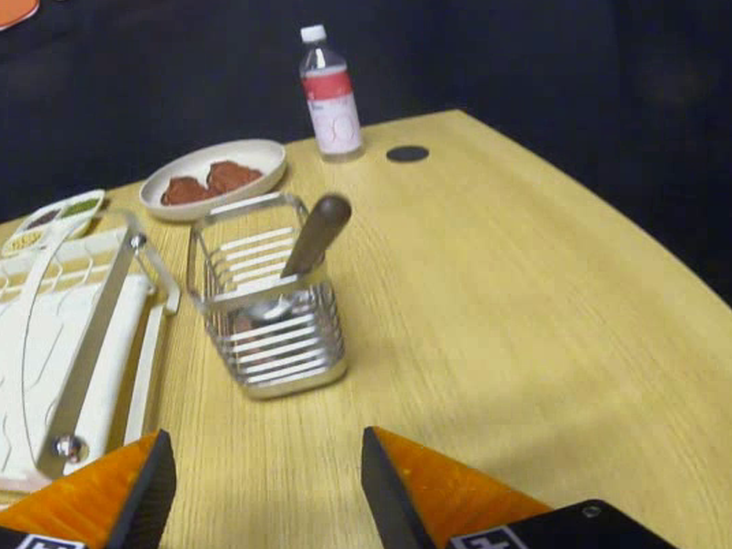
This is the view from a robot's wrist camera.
Of the two, point (x=130, y=339) and point (x=212, y=456), which one is farther back?
=> point (x=130, y=339)
If you stretched a string from point (x=212, y=456) straight to point (x=324, y=100), how long would it be (centimeters)?
=> 43.1
nearer the camera? point (x=19, y=437) or point (x=391, y=266)
=> point (x=19, y=437)
What distance is point (x=324, y=100) from the camera at (centimeters)?
=> 47.5
Tell me how far it is between point (x=130, y=339) and point (x=514, y=266). Measure in centimeters.
=> 28.5
Roughly how far is point (x=391, y=266) from point (x=34, y=160) in the actual scene (centimeters)?
=> 67.8
